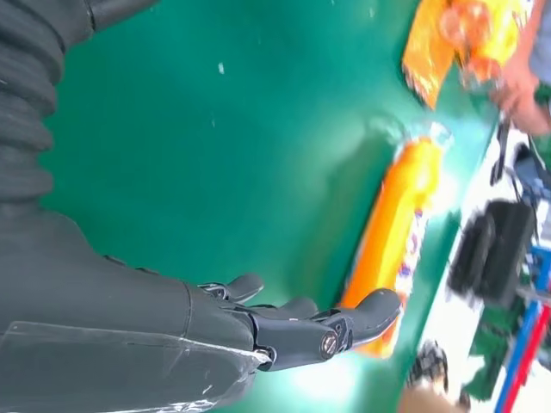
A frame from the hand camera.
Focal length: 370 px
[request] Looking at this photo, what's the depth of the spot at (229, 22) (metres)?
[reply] 0.287 metres
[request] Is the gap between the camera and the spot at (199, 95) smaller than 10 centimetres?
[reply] No
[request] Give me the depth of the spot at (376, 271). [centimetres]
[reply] 43.8 centimetres
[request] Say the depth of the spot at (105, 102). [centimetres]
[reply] 24.0 centimetres
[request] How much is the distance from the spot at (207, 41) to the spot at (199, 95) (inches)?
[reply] 1.5 inches
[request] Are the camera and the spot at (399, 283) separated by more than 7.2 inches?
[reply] Yes
